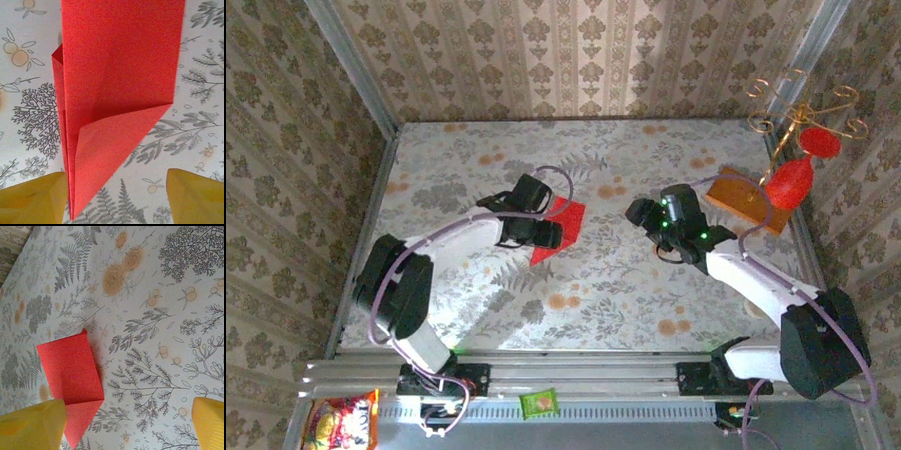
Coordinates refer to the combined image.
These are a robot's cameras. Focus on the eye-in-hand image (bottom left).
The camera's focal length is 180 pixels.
Q: left or right of the gripper, the paper at (71, 375)?
a: right b: left
A: b
Q: how far is the paper at (71, 375) in front of gripper along the direction its pointing
a: 15.6 cm b: 34.0 cm
A: a
